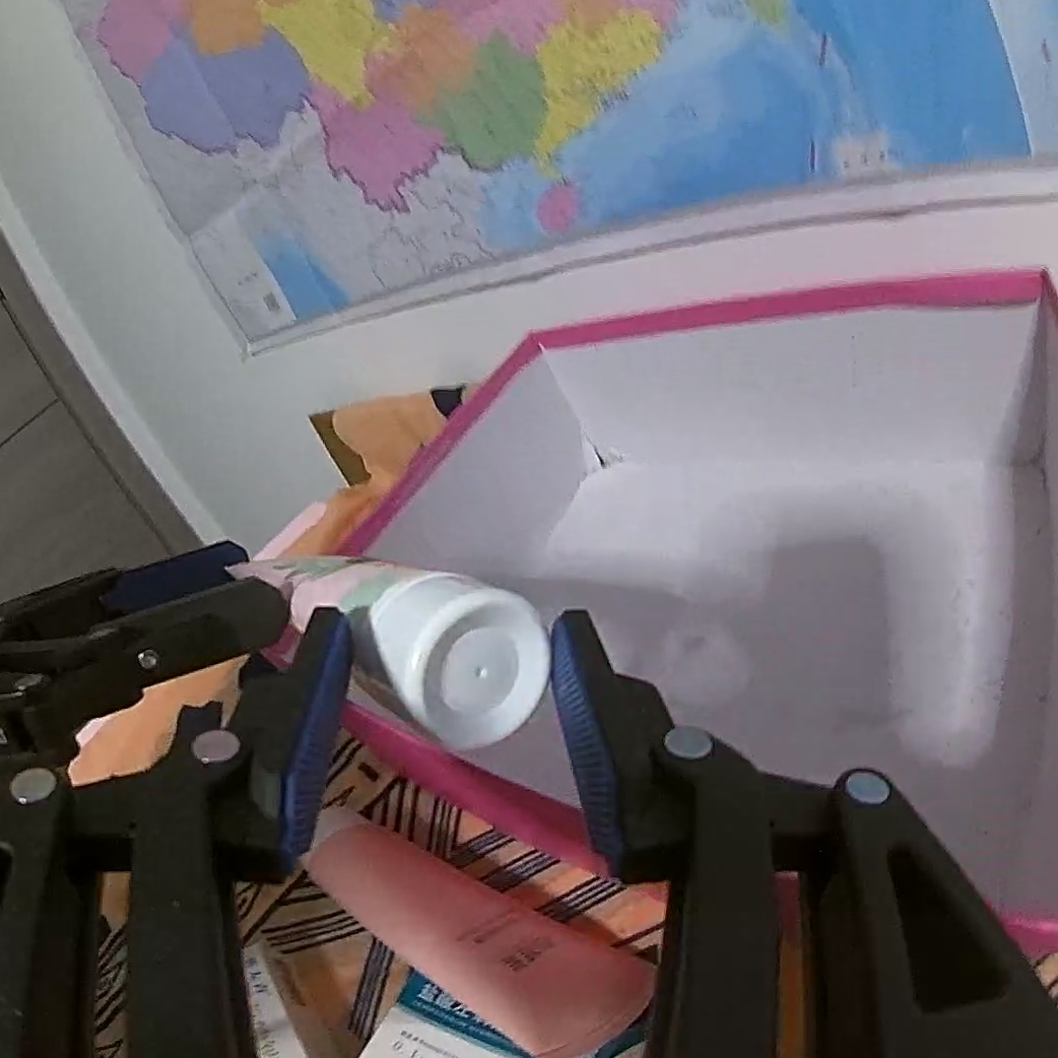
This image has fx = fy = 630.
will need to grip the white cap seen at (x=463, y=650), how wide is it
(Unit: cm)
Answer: 3 cm
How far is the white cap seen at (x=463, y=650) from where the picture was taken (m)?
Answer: 0.11 m
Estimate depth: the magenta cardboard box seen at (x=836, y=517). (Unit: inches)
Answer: 10 in
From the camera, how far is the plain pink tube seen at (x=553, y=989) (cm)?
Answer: 14 cm
